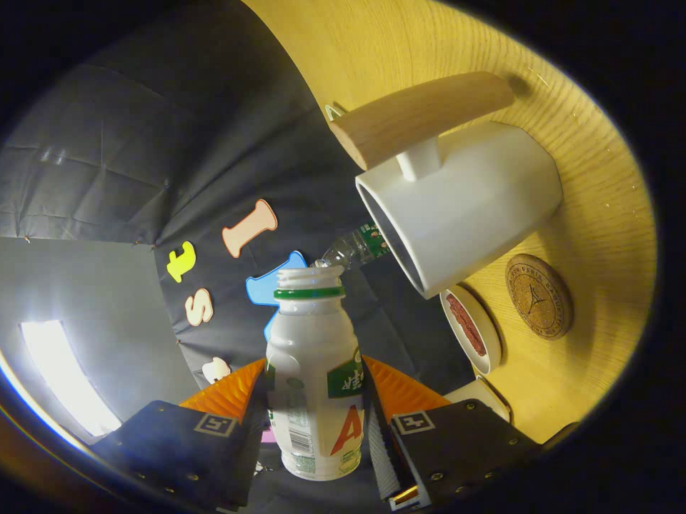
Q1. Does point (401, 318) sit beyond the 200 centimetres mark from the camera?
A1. No.

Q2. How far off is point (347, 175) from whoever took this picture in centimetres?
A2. 80.5 centimetres.

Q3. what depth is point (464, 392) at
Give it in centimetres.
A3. 35.9 centimetres.

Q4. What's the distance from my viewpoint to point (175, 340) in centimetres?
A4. 96.6 centimetres.

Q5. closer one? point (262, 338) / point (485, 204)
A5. Point (485, 204).

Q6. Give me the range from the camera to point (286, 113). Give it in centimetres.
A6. 74.1 centimetres.

